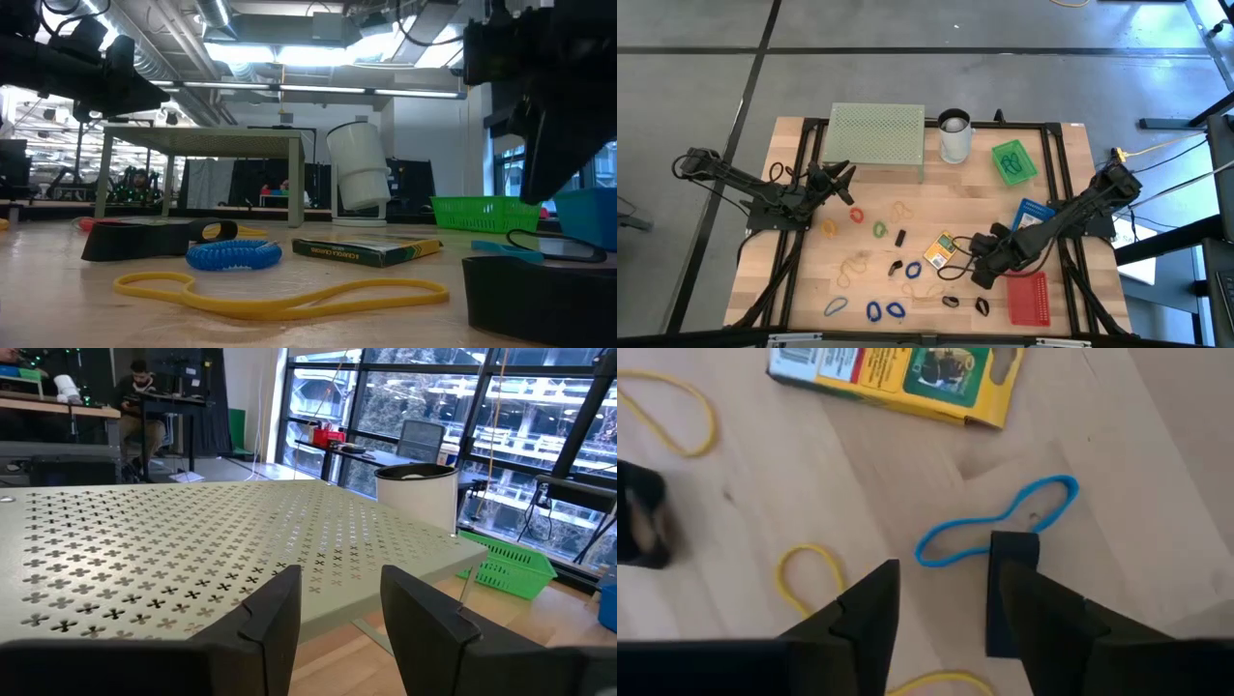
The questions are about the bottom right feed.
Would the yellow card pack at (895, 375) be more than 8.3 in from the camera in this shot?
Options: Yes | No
No
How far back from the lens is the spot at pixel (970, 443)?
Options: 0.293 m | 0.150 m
0.150 m
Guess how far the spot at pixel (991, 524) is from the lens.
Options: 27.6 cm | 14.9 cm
14.9 cm
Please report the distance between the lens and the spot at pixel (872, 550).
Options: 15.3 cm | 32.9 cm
15.3 cm
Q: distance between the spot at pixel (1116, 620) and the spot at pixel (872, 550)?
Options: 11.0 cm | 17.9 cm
11.0 cm
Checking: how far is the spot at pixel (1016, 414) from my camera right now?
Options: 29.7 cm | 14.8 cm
14.8 cm
